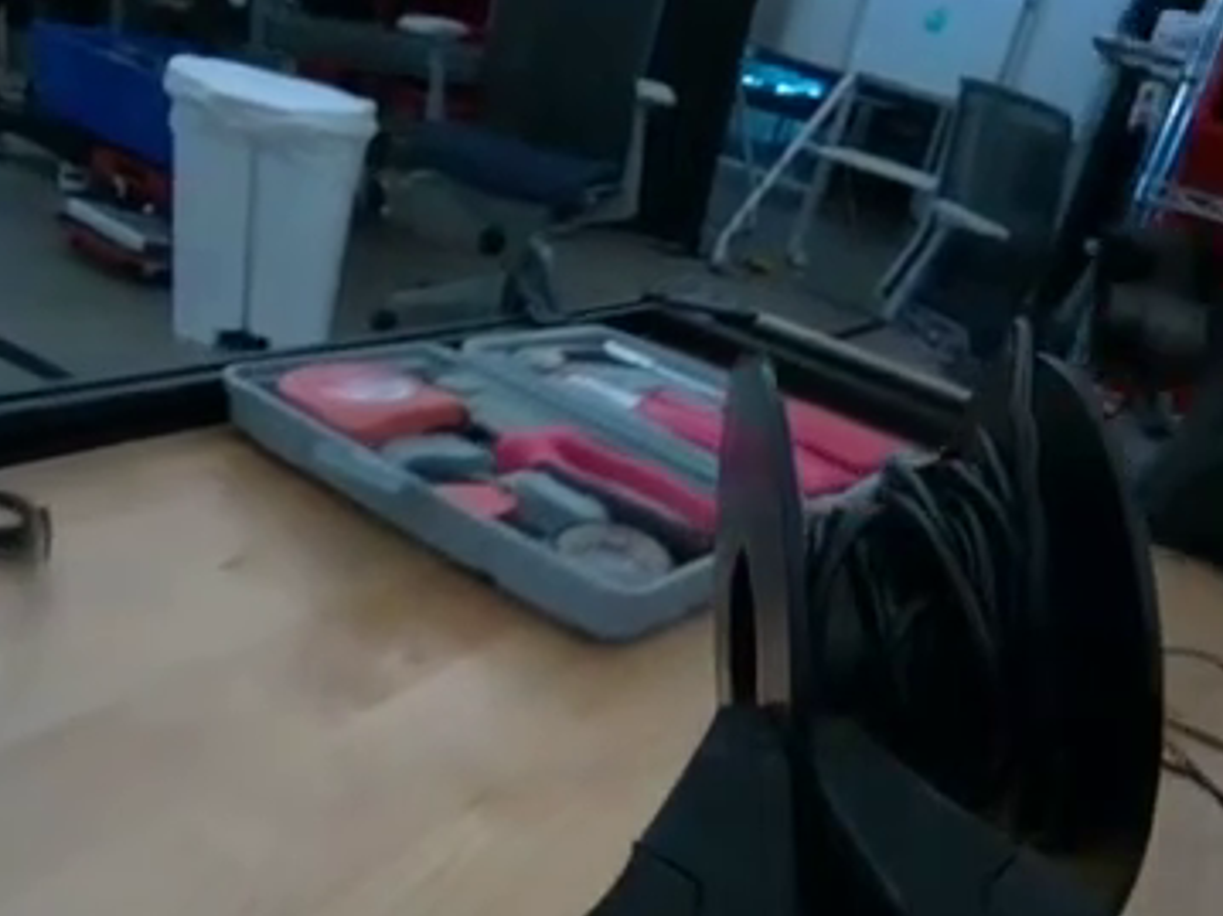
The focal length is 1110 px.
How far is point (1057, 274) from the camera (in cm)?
307.0
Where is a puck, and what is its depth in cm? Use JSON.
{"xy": [601, 546], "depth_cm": 38.2}
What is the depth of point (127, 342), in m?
2.495
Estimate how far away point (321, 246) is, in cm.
254.2
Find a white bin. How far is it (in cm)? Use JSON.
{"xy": [274, 131], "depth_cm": 236.2}
